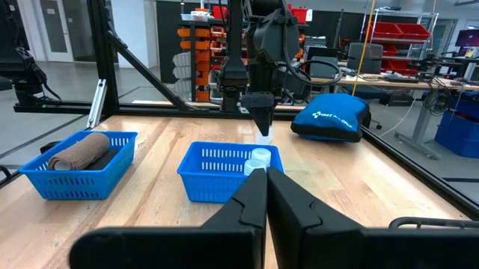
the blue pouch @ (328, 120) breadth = 16 centimeters
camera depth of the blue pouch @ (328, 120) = 57 centimeters
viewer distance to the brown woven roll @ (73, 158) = 34 centimeters
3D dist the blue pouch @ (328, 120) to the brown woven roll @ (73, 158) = 50 centimeters
